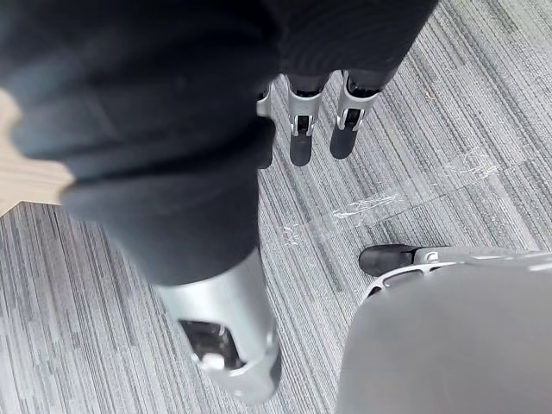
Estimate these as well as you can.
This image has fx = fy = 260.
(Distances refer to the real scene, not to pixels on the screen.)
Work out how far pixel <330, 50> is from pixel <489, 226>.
It's about 23.9 in.
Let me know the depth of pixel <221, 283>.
2.3 in, roughly.
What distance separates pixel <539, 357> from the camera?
Roughly 4.8 in from the viewpoint.
